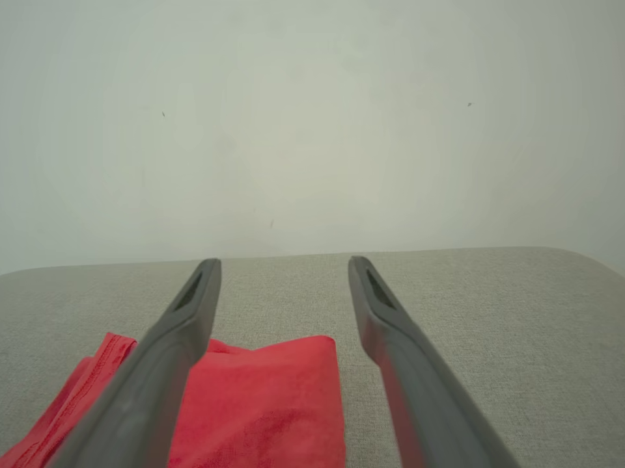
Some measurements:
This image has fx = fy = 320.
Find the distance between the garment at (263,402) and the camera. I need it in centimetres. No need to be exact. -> ~20 centimetres
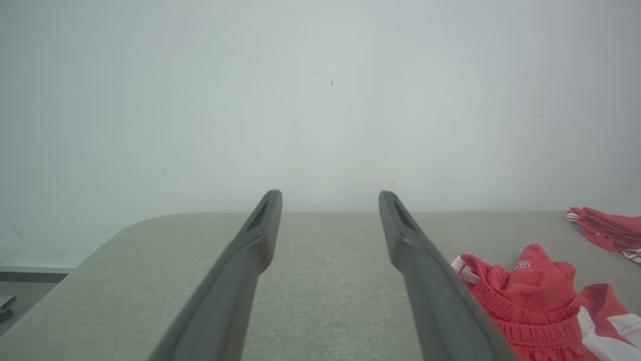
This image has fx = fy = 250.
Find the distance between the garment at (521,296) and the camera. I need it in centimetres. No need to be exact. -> ~23 centimetres
